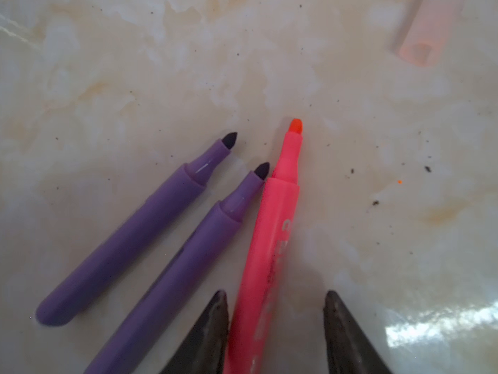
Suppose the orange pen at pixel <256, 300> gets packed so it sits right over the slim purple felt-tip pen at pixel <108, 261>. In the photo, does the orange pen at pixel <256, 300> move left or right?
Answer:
left
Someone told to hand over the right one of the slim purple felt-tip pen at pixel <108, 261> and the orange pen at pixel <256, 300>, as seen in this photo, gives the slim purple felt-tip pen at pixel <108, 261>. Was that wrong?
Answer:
yes
